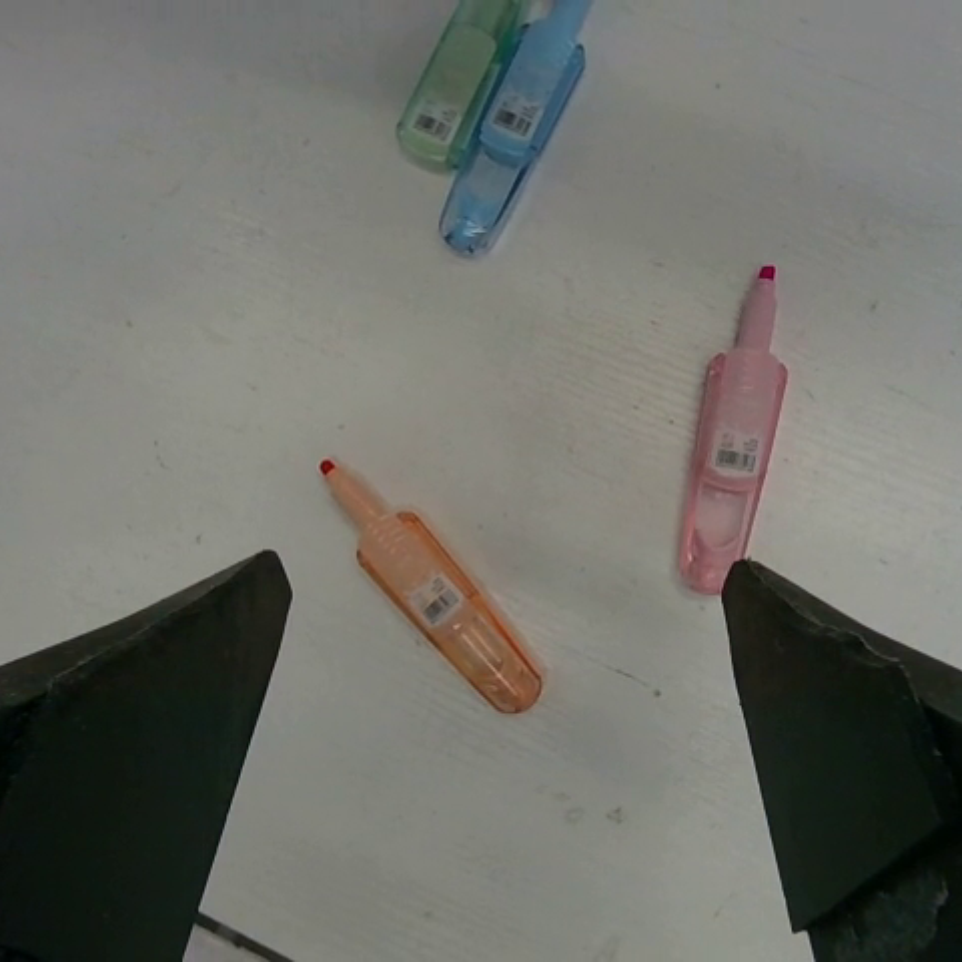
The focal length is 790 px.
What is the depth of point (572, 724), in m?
0.289
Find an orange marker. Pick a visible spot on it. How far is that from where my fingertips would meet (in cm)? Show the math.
Where the fingertips would meet: at (502, 580), depth ≈ 14.9 cm
Orange marker: at (403, 556), depth ≈ 28.3 cm
Forward = object depth - fingertip depth = 28.3 - 14.9 = 13.4 cm
Right of the fingertips ≈ -4.1 cm
Down from the fingertips ≈ 0.6 cm
Distance = √(forward² + right² + down²) = √(13.4² + (-4.1)² + 0.6²) = 14.0 cm
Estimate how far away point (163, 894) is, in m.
0.103
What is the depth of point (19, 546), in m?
0.314
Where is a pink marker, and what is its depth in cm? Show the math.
Location: (746, 379)
Edge pixels: (703, 592), (769, 266)
Span in pixels = √((769 - 703)² + (592 - 266)²) = 333 px
Physical span ≈ 11.7 cm
Depth = focal length · physical span / span in pixels = 790 · 11.7 / 333 = 27.8 cm
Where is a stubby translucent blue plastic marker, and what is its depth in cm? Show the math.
Location: (546, 69)
Edge pixels: (488, 108), (547, 138)
Span in pixels = √((547 - 488)² + (138 - 108)²) = 66 px
Physical span ≈ 2.3 cm
Depth = focal length · physical span / span in pixels = 790 · 2.3 / 66 = 27.5 cm
